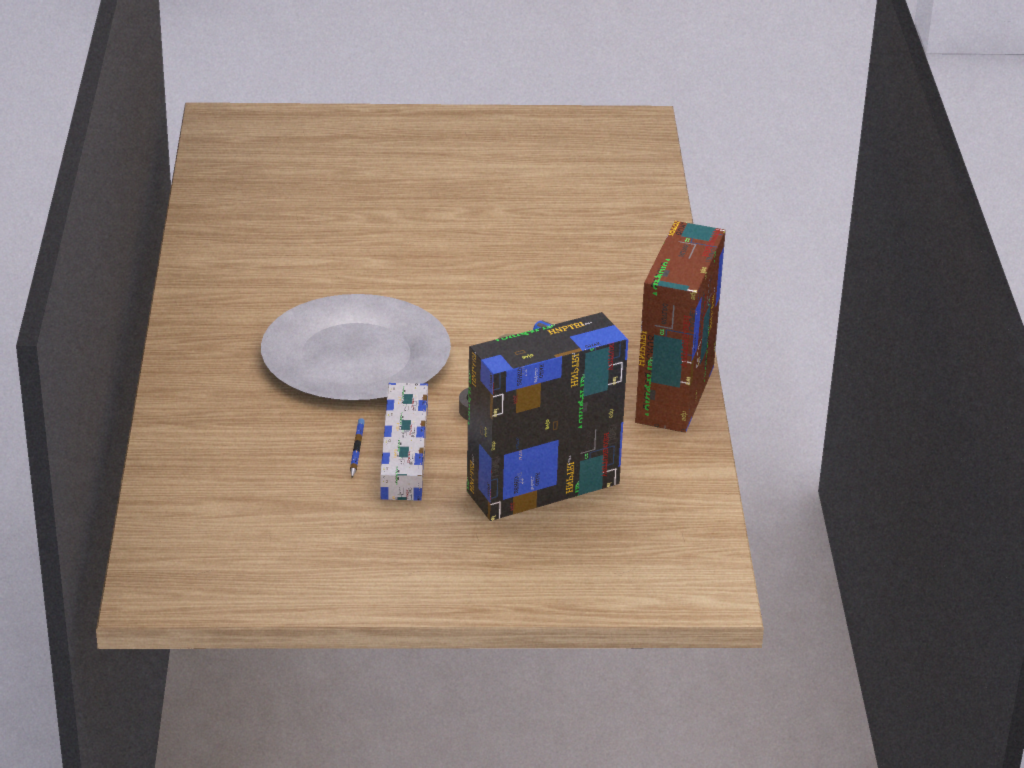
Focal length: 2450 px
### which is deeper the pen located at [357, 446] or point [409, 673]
Point [409, 673].

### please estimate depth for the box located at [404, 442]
2.81 metres.

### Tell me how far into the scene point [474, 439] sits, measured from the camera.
2.73 metres.

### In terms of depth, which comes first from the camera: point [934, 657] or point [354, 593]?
Point [354, 593].

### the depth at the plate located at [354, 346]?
3.03 metres.

